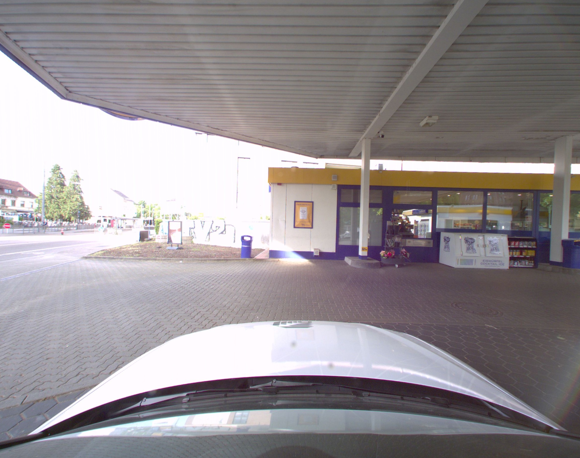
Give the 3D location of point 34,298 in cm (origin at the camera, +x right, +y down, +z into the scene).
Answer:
(-559, 150, 519)

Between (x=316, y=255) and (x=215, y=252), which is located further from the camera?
(x=215, y=252)

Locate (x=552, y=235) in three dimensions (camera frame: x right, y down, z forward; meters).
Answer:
(9.31, 0.22, 8.47)

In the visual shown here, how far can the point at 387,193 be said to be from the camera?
30.4 ft

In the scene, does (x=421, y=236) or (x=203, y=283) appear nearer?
(x=203, y=283)

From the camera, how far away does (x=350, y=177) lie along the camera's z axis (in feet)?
30.2

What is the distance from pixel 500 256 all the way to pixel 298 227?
279 inches

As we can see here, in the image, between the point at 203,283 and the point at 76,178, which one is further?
the point at 76,178

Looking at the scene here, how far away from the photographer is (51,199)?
6195 centimetres

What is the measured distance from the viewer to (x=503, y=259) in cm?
824

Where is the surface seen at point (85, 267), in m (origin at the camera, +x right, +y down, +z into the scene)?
(-7.66, 1.43, 8.90)

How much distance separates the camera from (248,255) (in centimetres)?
960

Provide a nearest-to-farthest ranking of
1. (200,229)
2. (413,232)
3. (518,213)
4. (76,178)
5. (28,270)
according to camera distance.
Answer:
(28,270)
(413,232)
(518,213)
(200,229)
(76,178)

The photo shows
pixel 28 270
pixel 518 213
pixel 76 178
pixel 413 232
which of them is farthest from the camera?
pixel 76 178

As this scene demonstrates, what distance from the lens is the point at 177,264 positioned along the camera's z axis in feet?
29.4

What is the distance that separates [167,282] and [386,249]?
7077 mm

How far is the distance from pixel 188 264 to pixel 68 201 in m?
77.1

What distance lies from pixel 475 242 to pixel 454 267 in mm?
1161

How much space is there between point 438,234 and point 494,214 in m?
7.51

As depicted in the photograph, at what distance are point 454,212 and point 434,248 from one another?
6173mm

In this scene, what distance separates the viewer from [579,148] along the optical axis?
9.37 metres

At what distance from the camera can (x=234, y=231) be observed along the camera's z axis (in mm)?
15810

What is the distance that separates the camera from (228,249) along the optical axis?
13802mm
